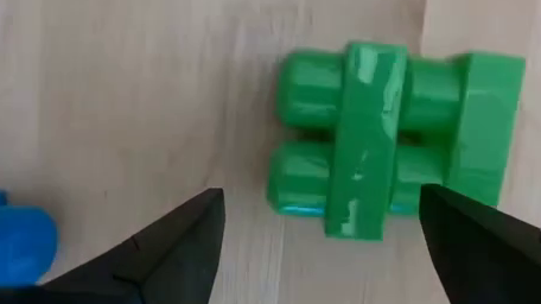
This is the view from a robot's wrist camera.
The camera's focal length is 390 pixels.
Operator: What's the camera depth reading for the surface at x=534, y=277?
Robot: Approximately 6.2 centimetres.
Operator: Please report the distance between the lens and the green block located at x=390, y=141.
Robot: Approximately 12.2 centimetres.
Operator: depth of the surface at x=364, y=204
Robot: Approximately 12.4 centimetres.
